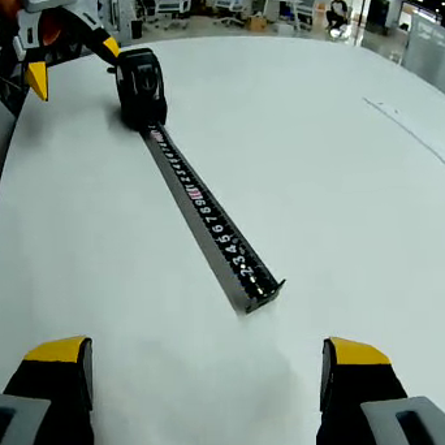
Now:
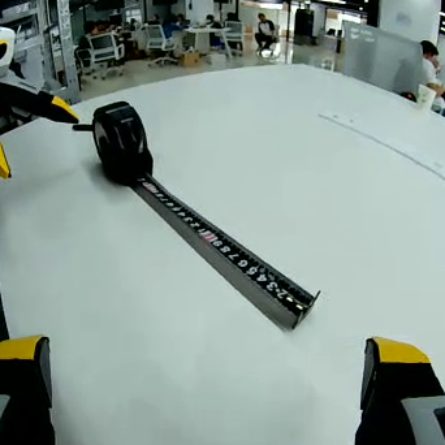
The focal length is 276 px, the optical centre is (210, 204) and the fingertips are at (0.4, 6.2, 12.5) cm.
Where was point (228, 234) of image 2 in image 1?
[213, 195]
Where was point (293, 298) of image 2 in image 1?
[257, 279]
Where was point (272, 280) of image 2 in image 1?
[241, 254]
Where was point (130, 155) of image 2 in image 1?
[144, 101]
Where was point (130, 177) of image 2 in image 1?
[141, 123]
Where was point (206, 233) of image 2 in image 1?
[193, 190]
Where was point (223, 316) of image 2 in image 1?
[180, 279]
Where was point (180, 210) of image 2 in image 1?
[177, 162]
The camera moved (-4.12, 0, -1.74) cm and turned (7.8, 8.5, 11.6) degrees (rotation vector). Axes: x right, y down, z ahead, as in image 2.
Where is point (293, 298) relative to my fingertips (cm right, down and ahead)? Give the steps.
Same point in image 1: (257, 279)
Lens distortion: too large to triangulate
Depth by eye ≈ 17.6 cm
Right of the camera ≈ 5.8 cm
Down from the camera ≈ 6.4 cm
From the fingertips = (right, down, depth) - fingertips = (5.8, 6.4, 17.6) - (0.4, 6.2, 12.5) = (5.4, 0.2, 5.1) cm
Would closing now pinch that exact spot? no
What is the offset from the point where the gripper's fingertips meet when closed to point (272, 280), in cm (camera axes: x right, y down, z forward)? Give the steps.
Same point in image 1: (241, 254)
Lens distortion: small
Without the rotation = (241, 254) rotated by (-7.8, -8.5, -11.6) degrees = (214, 290)
Shift in x = 214 - 272 = -58 px
Pixels from centre = 214 - 210 = 4 px
Depth = (focal length · move right - pixels from centre · move ahead) / shift = (276 · (-4.12) - 4 · (-1.74)) / (-58) = (-1137.12 - (-6.96)) / (-58) = -1130.16 / (-58) = 19.5 cm
Right of the camera ≈ 4.6 cm
Down from the camera ≈ 5.6 cm
From the fingertips = (right, down, depth) - fingertips = (4.6, 5.6, 19.5) - (0.4, 6.2, 12.5) = (4.2, -0.6, 7.0) cm
Would closing now pinch that exact spot? no
